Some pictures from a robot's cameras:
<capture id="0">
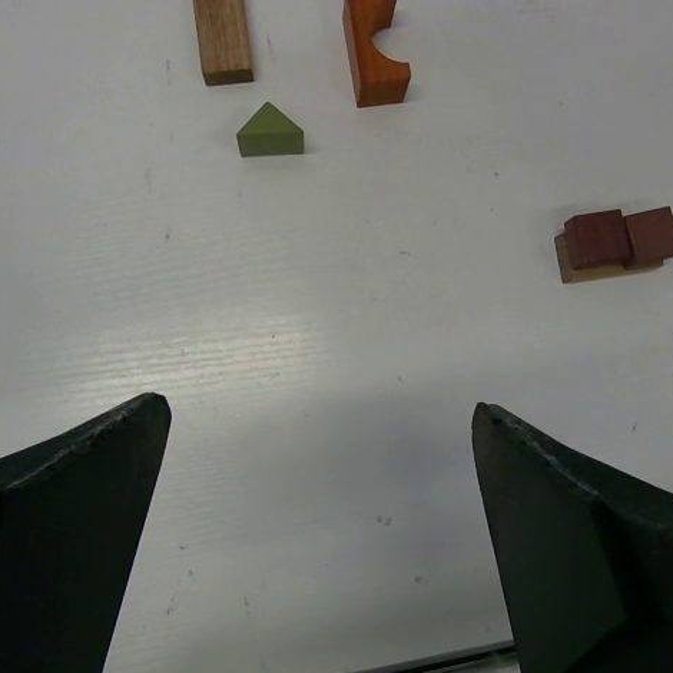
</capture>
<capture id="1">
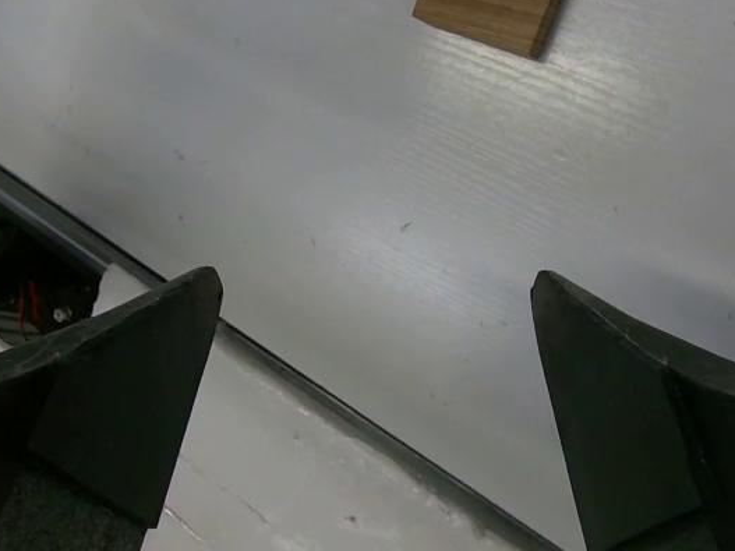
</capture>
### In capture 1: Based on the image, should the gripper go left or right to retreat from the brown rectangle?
left

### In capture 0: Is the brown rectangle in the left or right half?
left

